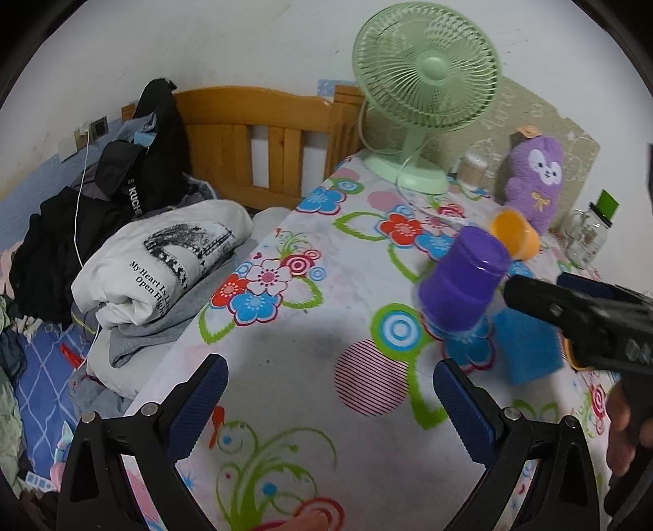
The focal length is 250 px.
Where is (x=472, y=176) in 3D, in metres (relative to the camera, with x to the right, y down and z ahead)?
(0.306, -0.230, 0.434)

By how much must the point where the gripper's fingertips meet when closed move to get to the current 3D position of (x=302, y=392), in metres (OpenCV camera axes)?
(-0.018, 0.040, 0.031)

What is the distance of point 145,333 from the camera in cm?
29.5

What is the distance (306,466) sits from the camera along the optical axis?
5.01 inches

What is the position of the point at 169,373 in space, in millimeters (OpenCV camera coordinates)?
(-120, 66, 152)

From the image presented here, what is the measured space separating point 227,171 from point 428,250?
649mm

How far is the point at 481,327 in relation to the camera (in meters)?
0.216

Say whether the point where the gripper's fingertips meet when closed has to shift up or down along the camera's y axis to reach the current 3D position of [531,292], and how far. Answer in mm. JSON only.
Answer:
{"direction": "up", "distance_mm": 31}

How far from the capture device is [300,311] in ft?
0.681

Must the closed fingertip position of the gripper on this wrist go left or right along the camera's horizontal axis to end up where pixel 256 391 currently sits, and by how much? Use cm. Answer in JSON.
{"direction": "left", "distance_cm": 5.0}

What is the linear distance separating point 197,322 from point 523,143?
0.617m

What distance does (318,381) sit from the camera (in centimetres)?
16.9

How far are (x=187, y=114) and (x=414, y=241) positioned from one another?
2.456ft

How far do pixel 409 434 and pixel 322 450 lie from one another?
0.061m

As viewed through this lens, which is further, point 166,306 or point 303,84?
point 303,84

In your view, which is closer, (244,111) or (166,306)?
(166,306)

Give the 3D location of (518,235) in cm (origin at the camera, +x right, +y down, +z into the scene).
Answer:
(25.7, -6.7, 26.5)

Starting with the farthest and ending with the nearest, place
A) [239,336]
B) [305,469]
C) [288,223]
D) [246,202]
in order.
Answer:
[246,202]
[288,223]
[239,336]
[305,469]

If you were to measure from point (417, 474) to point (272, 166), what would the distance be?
0.690 meters

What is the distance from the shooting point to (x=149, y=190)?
1.758ft

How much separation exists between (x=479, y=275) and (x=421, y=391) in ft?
0.318

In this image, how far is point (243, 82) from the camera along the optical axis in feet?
1.533

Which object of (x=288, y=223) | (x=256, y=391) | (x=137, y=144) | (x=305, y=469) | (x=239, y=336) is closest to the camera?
(x=305, y=469)

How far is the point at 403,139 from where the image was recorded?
47.6cm

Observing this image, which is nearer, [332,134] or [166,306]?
[166,306]

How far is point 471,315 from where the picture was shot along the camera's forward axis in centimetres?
18.5

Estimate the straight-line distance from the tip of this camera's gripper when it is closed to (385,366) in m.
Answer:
0.074
